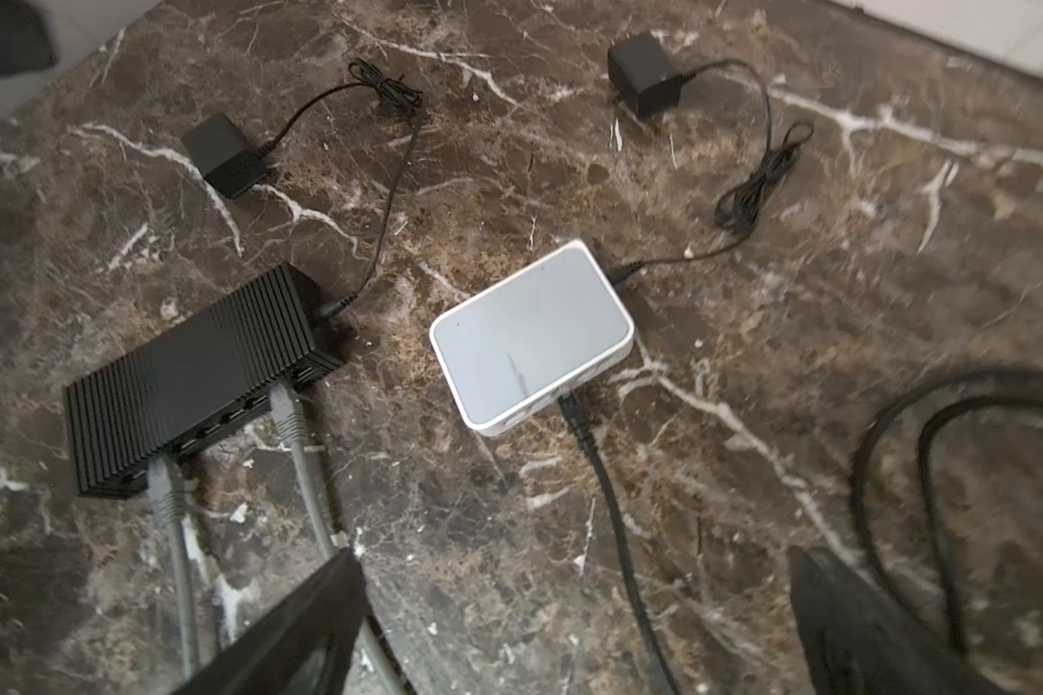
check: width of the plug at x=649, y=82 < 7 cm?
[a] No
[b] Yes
[b]
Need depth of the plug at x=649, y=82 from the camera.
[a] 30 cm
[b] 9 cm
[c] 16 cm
[a]
